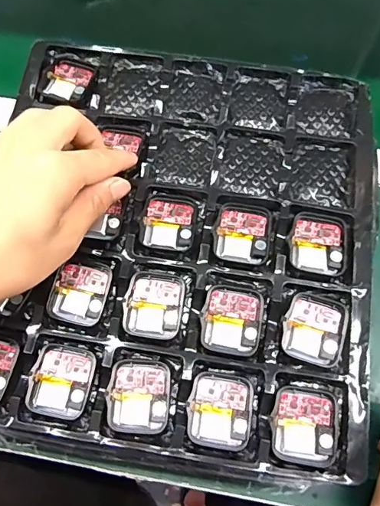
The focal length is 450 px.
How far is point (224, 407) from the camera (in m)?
0.265
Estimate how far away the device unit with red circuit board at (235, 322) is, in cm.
28.3
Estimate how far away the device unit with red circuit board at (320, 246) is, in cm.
29.5
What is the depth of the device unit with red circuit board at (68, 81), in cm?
35.0
